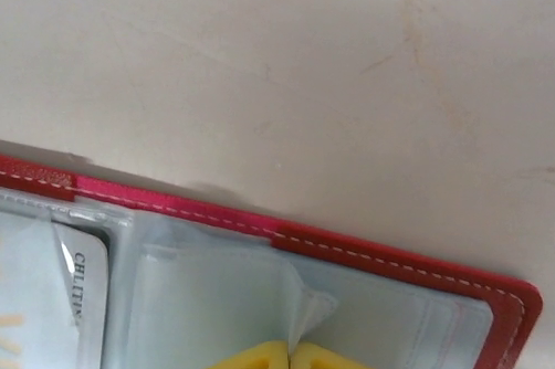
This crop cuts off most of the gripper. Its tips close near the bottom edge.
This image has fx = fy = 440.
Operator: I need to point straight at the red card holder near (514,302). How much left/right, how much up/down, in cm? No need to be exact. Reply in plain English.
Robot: Shift it 5 centimetres right and 1 centimetre up.
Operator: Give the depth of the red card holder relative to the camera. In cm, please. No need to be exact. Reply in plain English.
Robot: Maybe 9 centimetres.
